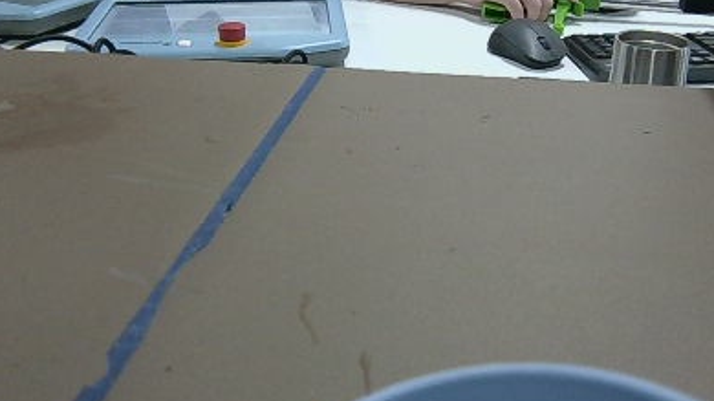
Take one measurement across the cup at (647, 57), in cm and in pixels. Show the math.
True size: about 5.5 cm
Edges: (613, 56), (688, 59)
Apparent size = sqrt((688 - 613)^2 + (59 - 56)^2) = 75 px
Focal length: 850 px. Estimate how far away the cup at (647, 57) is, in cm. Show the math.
Distance from the camera = focal length * true size / apparent size = 850 * 5.5 / 75 = 62.3 cm
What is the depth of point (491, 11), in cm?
112.5
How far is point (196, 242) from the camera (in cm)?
39.0
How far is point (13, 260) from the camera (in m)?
0.372
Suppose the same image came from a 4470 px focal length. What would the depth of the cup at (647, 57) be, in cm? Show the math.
Distance from the camera = focal length * true size / apparent size = 4470 * 5.5 / 75 = 327.8 cm
